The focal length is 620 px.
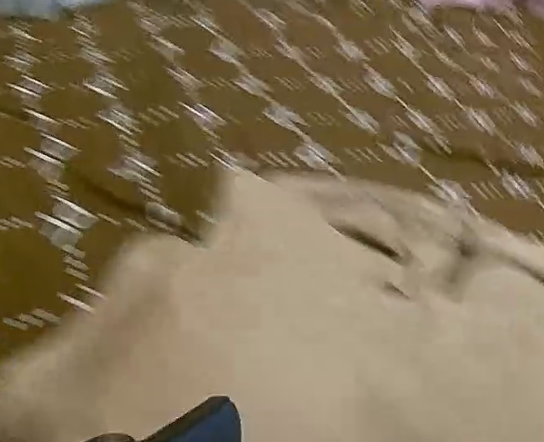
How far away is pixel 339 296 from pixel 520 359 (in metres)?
0.102

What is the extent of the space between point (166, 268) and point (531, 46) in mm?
765

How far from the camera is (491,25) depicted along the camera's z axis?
912mm

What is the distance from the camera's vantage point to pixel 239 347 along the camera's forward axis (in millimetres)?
292

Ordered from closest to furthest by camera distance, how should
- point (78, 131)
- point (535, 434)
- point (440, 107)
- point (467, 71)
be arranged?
point (535, 434) → point (78, 131) → point (440, 107) → point (467, 71)

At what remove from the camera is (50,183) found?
39.4 centimetres

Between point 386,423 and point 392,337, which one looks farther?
point 392,337

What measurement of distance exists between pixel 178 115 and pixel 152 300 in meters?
0.237

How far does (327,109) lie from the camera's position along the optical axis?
1.873 ft

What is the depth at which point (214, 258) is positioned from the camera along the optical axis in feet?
1.118

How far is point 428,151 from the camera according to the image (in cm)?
53.4

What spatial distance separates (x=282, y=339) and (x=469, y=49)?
62.7 cm

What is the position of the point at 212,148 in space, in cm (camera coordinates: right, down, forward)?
(-4.6, -5.4, 47.1)

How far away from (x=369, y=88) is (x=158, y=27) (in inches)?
9.58

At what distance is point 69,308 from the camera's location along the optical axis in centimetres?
31.2

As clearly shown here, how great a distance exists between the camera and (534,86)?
2.403ft

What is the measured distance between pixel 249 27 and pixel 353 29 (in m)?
0.136

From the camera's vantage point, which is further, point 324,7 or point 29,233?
point 324,7

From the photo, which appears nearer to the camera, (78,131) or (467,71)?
(78,131)

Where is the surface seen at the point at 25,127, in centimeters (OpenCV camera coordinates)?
(-19.1, -7.1, 44.4)

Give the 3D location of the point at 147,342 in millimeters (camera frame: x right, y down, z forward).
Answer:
(-60, 55, 283)

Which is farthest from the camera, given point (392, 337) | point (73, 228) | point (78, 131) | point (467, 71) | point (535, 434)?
point (467, 71)

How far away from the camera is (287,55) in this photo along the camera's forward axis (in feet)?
2.167
